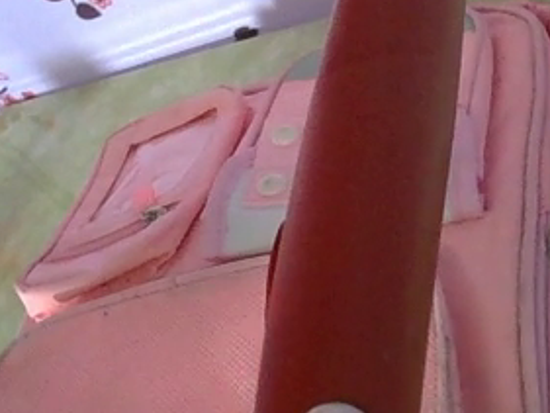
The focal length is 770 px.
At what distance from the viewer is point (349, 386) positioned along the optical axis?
62 millimetres

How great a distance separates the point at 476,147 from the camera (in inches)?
11.62

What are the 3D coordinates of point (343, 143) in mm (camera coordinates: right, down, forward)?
(7, -6, 73)

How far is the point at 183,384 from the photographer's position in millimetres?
292

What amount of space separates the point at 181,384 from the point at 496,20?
0.236m

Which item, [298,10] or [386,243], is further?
[298,10]

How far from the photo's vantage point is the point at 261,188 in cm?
33.3

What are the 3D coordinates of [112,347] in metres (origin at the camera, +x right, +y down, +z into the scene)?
(-0.068, 0.060, 0.324)

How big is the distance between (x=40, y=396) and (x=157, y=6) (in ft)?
1.337

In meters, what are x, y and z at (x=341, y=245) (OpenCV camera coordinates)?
(0.006, 0.003, 0.068)

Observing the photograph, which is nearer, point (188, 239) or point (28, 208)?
point (188, 239)

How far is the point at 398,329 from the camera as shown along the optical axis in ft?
0.216

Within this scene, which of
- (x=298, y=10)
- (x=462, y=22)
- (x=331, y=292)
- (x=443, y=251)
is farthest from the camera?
(x=298, y=10)

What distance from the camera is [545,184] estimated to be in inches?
10.94

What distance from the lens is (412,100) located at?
7.7cm

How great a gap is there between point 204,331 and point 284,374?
243 millimetres

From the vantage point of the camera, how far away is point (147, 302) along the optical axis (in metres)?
0.330

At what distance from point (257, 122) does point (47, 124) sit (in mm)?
418

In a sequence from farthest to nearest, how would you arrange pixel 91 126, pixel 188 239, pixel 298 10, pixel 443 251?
pixel 91 126 > pixel 298 10 > pixel 188 239 > pixel 443 251

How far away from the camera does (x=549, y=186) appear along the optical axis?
10.91 inches

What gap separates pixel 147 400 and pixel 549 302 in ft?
0.507

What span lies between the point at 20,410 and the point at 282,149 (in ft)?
0.528

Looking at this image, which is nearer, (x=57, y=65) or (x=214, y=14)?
(x=214, y=14)
